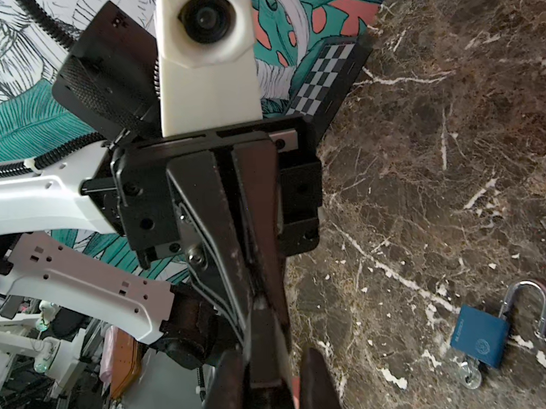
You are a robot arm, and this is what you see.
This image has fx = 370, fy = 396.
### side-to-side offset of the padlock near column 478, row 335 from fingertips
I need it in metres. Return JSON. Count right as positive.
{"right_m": 0.172}

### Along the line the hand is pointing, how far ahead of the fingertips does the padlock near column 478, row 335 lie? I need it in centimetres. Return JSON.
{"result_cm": 14.1}

